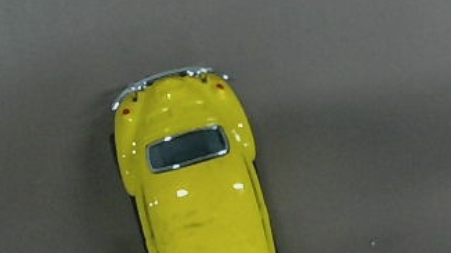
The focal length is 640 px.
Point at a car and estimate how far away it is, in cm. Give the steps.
Pixel: (204, 220)
Opposite edges: (145, 237), (266, 205)
Span in the image = sqrt((266 - 145)^2 + (237 - 205)^2) = 125 px
True span: about 4.1 cm
Distance = focal length * true span / span in the image = 640 * 4.1 / 125 = 21.0 cm
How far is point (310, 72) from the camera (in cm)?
22.7
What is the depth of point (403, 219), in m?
0.236
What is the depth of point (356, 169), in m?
0.233
